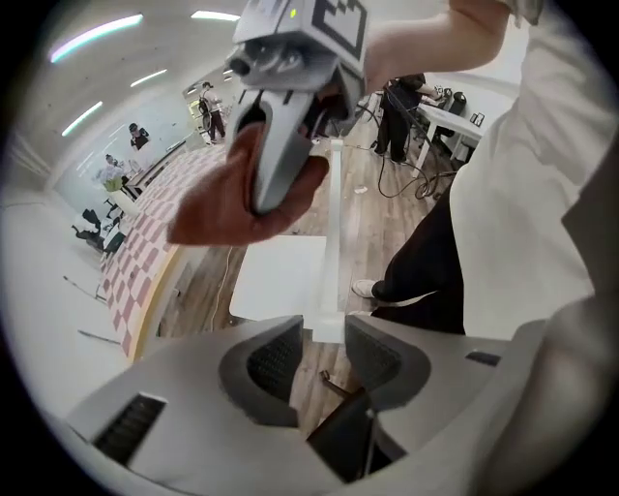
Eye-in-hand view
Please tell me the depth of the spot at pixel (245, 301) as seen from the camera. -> 546 mm
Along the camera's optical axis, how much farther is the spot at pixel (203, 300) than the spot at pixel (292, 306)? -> 426 mm
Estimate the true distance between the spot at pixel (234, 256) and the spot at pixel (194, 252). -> 492 mm
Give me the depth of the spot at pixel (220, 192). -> 100 mm
